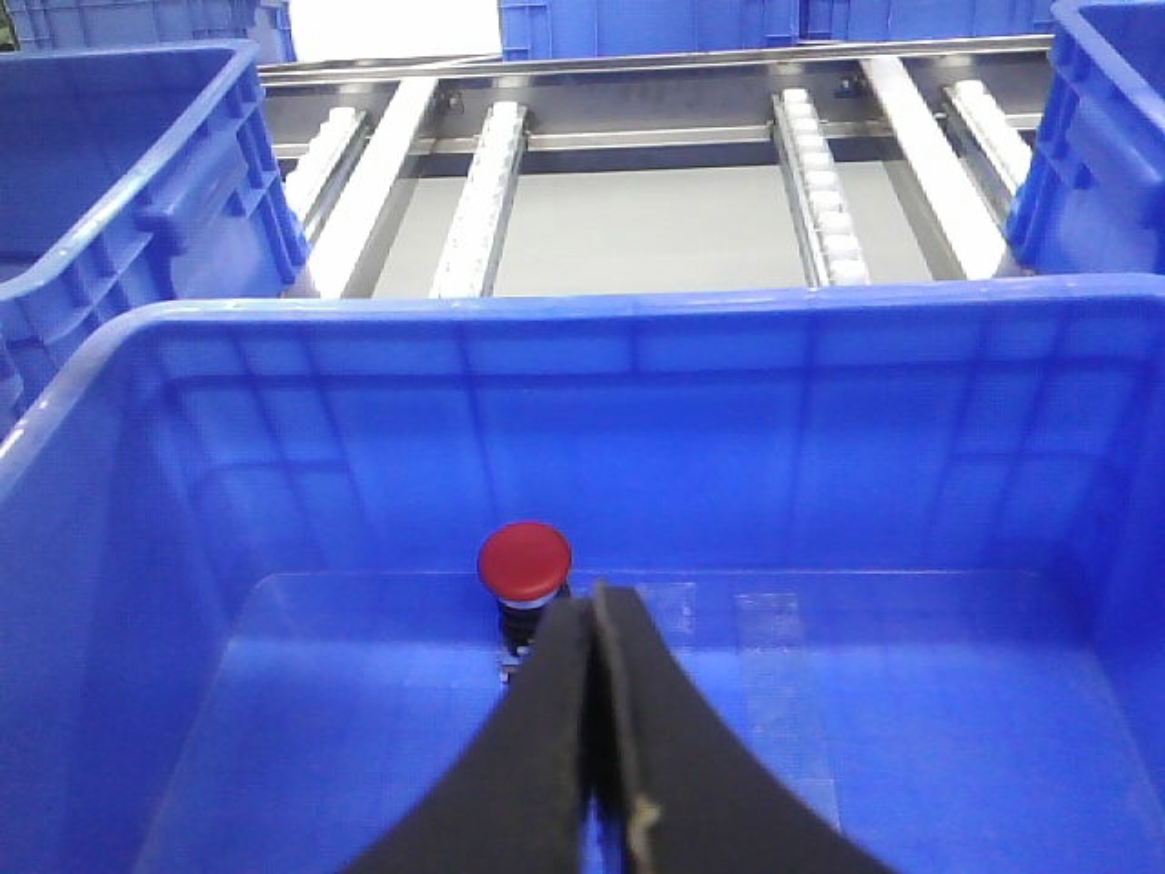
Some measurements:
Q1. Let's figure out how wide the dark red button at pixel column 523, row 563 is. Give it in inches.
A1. ~1.5 inches

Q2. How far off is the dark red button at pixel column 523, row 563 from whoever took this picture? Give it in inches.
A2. ~14.5 inches

